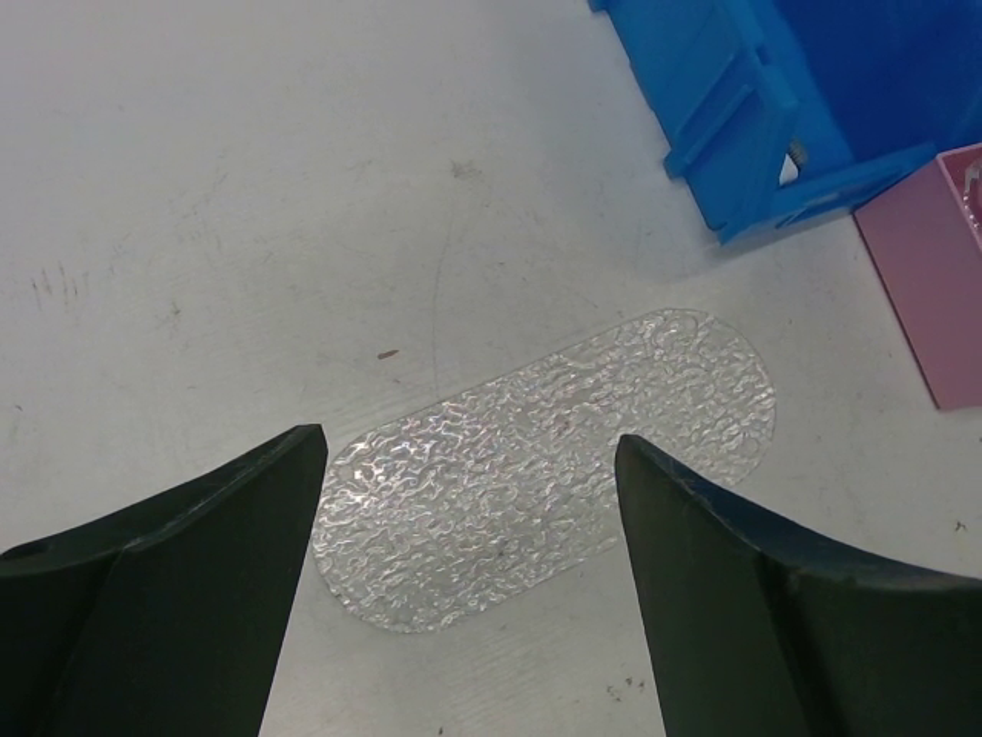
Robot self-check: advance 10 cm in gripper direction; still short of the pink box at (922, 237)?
Yes
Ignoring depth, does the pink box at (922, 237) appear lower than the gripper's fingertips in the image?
No
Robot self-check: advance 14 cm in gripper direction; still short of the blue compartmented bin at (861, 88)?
Yes
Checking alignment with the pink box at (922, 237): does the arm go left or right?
Right
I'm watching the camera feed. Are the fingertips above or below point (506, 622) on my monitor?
Above
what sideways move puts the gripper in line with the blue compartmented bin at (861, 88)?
Right by 24.2 cm
